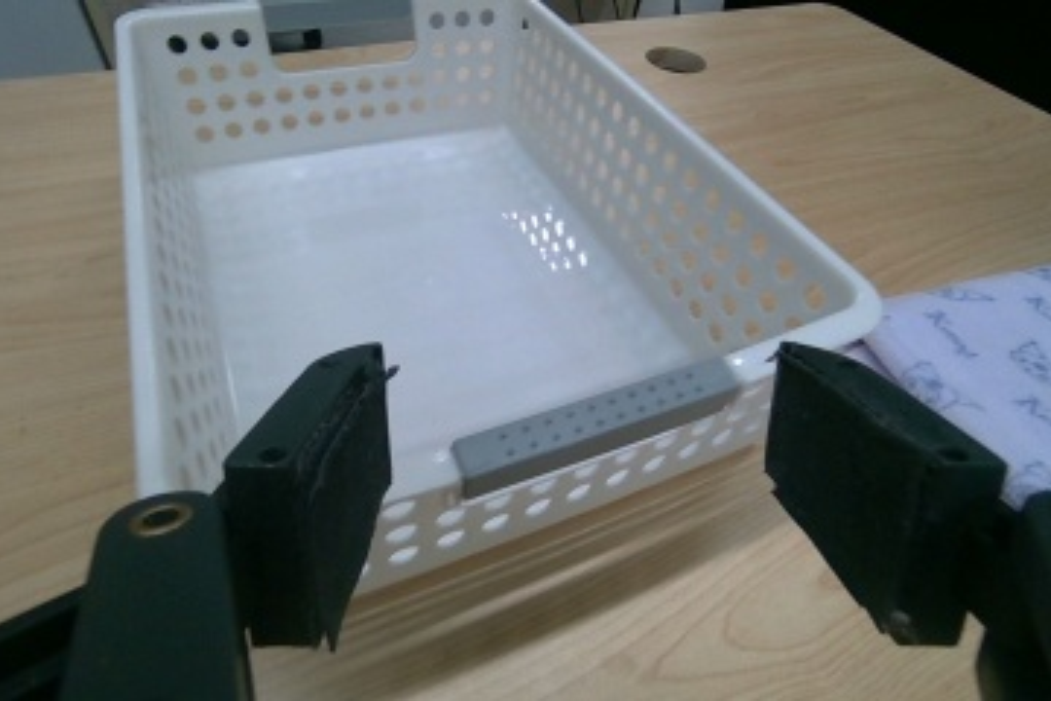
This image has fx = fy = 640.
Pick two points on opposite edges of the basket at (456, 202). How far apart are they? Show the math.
Actual span ≈ 21.6 cm
Edge pixels: (129, 304), (849, 271)
Span in the image = sqrt((849 - 129)^2 + (304 - 271)^2) = 721 px
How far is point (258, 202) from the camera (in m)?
0.34
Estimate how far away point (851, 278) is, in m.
0.20
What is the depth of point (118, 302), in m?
0.28
